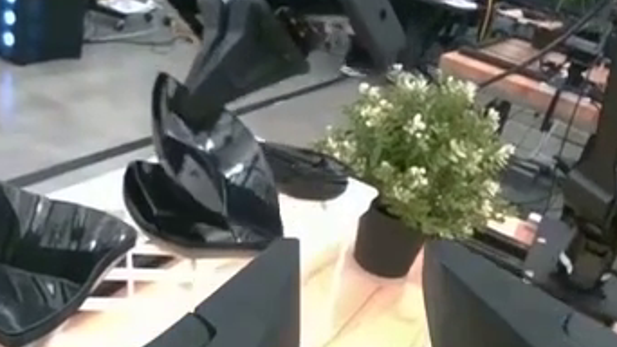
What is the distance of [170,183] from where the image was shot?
35.2cm

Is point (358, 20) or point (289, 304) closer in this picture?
point (289, 304)

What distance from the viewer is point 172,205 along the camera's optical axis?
345 millimetres

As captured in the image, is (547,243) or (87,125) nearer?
(547,243)

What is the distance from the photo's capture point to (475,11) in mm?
3844

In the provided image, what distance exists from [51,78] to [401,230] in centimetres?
321.0

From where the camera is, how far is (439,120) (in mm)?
564

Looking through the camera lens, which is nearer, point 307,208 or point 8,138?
point 307,208

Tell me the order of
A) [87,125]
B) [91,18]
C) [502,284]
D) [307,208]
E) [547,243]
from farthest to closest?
[91,18] → [87,125] → [547,243] → [307,208] → [502,284]

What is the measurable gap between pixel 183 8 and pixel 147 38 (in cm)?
425.2

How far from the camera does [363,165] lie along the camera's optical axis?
22.59 inches

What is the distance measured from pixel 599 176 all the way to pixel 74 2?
3.506 metres

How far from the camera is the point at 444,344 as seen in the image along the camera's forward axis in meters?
0.094

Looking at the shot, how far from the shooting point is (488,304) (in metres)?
0.077

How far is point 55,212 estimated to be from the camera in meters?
0.293

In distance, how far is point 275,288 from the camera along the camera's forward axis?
0.272 feet

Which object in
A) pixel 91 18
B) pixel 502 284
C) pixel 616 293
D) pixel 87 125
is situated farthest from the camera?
pixel 91 18

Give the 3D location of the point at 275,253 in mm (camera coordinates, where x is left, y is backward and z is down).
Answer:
(6, -97, 13)

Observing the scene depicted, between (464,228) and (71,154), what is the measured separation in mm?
2366

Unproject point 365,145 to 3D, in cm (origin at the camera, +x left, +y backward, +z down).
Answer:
(-5.6, -57.5, -2.8)

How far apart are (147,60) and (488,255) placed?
367.4cm

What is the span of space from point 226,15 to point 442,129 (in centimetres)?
27.8

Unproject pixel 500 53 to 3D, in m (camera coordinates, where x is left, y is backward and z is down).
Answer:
(-0.761, -2.302, -0.476)
